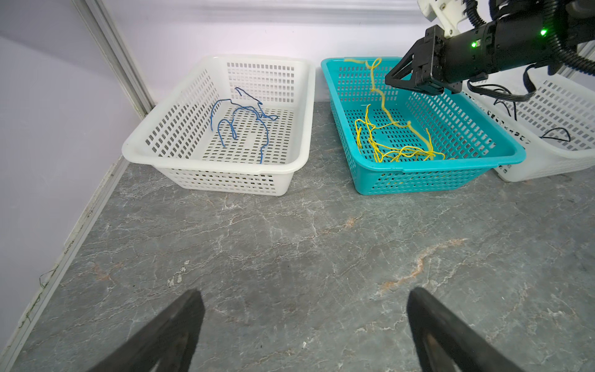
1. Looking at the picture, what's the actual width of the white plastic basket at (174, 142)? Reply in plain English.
26.5 centimetres wide.
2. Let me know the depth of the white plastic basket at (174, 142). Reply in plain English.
It's roughly 37.5 centimetres from the lens.
